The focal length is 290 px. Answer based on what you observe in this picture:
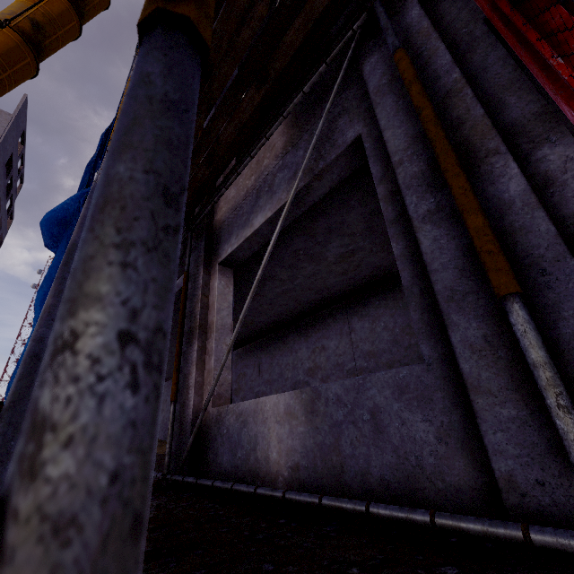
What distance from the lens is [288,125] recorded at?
13.1 feet

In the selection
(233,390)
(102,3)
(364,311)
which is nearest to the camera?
(102,3)

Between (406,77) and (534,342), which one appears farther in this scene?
(406,77)

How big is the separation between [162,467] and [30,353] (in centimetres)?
656

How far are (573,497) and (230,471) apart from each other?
2866mm

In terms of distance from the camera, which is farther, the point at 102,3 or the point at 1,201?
the point at 1,201

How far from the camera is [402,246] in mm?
2135

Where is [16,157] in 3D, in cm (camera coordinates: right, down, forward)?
(-3359, -1610, 3566)

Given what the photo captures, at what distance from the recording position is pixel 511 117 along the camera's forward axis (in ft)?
5.78

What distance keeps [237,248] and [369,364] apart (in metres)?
4.23

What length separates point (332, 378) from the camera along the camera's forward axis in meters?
7.38

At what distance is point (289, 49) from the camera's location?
2961mm

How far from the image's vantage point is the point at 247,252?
177 inches

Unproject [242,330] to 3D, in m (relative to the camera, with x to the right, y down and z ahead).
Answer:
(-1.44, 1.41, 9.31)

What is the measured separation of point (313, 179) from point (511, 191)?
2.08 meters

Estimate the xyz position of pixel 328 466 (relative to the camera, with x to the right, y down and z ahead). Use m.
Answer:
(0.31, 1.35, 2.16)

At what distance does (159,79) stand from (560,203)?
76.8 inches

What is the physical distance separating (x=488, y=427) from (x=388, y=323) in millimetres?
5340

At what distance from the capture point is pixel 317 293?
282 inches

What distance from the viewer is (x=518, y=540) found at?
41.8 inches

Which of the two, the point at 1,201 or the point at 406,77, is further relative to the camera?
the point at 1,201

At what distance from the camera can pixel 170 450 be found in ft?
12.1

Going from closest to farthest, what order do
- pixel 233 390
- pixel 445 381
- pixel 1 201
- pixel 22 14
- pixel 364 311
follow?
pixel 445 381 < pixel 22 14 < pixel 364 311 < pixel 233 390 < pixel 1 201
